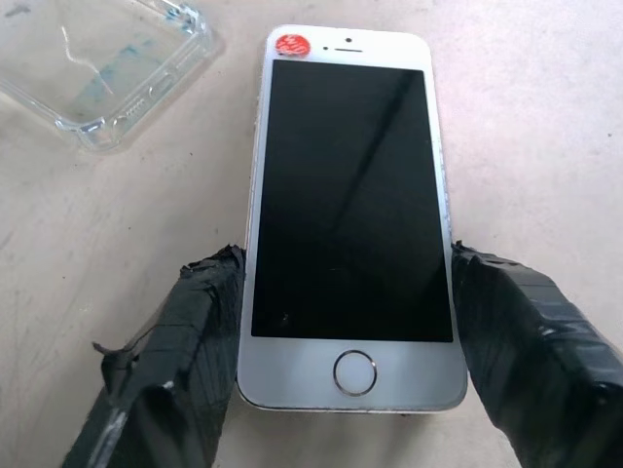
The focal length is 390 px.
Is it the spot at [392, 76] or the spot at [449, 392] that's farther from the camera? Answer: the spot at [392, 76]
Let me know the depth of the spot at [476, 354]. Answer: about 8.5 cm
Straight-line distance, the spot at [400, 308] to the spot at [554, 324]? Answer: about 3.8 cm
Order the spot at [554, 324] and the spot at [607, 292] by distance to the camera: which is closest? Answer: the spot at [554, 324]
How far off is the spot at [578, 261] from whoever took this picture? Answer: about 11.4 cm
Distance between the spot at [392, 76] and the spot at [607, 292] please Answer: about 9.3 cm
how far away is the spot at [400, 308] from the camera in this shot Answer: about 9.5 cm
